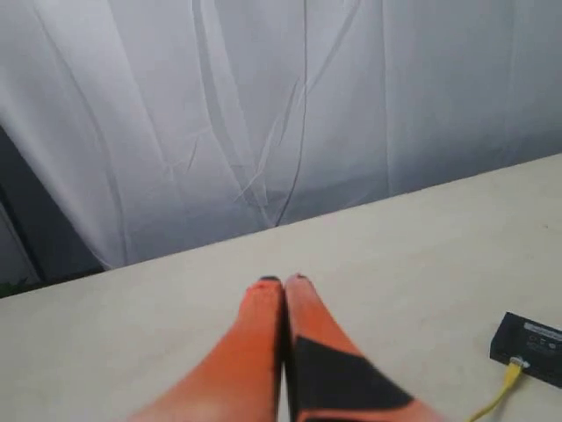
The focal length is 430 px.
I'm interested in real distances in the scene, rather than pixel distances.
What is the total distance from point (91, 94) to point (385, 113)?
19.41 inches

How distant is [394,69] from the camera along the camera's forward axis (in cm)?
74.3

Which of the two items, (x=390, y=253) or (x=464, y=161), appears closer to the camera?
(x=390, y=253)

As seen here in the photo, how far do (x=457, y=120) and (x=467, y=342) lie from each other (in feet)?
1.508

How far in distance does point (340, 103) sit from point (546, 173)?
42.1 cm

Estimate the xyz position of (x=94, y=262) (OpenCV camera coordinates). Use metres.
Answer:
(-0.341, 0.130, 0.801)

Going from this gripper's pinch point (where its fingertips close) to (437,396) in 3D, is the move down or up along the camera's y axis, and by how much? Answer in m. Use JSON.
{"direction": "down", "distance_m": 0.174}

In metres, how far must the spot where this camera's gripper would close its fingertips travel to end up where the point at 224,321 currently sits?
0.476

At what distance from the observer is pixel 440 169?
0.867 meters

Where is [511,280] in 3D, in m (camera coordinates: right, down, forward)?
(0.306, 0.118, 0.575)

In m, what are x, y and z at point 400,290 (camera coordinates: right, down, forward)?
(0.163, 0.133, 0.581)

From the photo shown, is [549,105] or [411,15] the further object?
[549,105]

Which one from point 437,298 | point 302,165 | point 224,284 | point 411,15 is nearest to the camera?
point 437,298

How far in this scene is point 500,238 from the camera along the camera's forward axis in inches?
25.98

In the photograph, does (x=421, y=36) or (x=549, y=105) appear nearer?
(x=421, y=36)

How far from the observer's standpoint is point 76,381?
510mm

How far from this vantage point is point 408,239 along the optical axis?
683 millimetres

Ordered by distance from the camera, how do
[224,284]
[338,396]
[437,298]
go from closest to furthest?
[338,396] → [437,298] → [224,284]

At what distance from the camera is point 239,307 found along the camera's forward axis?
1.933 ft

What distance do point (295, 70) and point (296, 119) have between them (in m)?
0.083

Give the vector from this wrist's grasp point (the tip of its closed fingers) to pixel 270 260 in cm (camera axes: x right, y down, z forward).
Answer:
(-1.5, 7.6, 55.4)

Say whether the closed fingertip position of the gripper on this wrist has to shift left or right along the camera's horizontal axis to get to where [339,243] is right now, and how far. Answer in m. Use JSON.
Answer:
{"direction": "right", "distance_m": 0.094}

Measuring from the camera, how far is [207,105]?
2.335 feet

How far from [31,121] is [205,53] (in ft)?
0.916

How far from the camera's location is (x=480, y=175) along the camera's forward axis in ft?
2.775

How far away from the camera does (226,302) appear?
1.966 feet

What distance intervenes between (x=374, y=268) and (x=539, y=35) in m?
0.516
